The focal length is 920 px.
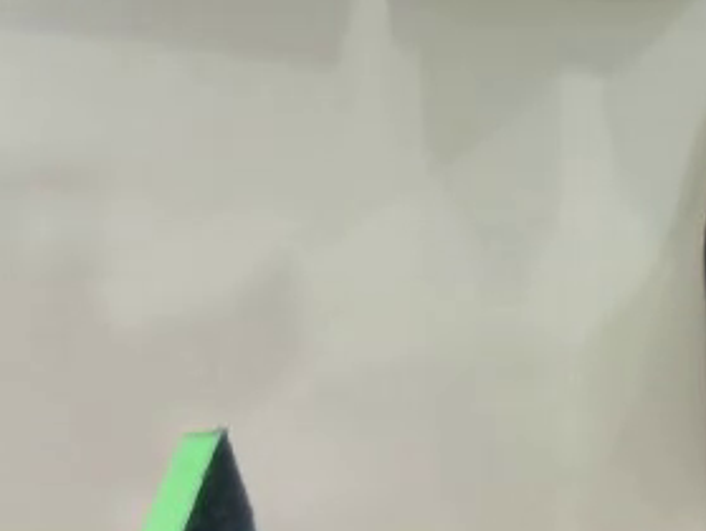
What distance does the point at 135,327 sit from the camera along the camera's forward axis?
41.4 cm

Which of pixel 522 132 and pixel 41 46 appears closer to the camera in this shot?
pixel 41 46

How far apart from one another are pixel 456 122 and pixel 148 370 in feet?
0.639

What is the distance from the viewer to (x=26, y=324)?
15.72 inches

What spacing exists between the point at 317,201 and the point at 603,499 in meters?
0.229

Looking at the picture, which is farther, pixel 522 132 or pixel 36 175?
pixel 522 132

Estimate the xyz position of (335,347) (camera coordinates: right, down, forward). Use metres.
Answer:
(-0.009, 0.040, 0.441)

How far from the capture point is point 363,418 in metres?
0.446

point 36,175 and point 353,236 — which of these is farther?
point 353,236

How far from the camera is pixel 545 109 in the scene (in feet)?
1.546

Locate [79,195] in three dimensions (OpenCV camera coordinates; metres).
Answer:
(-0.125, -0.030, 0.405)

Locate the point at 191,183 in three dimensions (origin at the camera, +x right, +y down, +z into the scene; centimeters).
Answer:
(-7.6, -3.7, 42.0)

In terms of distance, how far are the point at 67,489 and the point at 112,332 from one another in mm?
77

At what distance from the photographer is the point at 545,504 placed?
18.73 inches

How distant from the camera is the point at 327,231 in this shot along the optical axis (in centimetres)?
43.9

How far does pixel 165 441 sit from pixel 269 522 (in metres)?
0.064

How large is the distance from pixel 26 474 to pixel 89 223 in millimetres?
119

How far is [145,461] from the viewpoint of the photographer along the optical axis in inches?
16.36

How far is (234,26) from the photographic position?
42.3 cm

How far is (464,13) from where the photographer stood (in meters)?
0.457

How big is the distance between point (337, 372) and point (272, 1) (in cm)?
18.2
